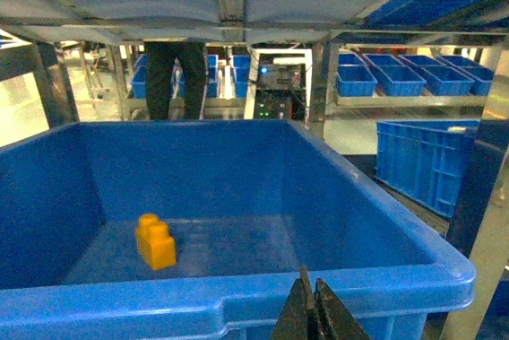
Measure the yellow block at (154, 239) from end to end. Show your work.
Actual size ≈ 7.4 cm
Edge pixels: (151, 214), (159, 269)
Size in pixels = √((159 - 151)² + (269 - 214)²) = 56 px
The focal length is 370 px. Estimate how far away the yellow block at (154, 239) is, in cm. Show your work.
Depth = focal length · actual size / size in pixels = 370 · 7.4 / 56 = 48.9 cm
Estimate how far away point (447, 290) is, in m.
0.159
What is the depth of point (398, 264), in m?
0.217
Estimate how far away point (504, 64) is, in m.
0.257
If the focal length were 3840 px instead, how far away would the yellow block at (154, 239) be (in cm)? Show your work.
Depth = focal length · actual size / size in pixels = 3840 · 7.4 / 56 = 507.4 cm
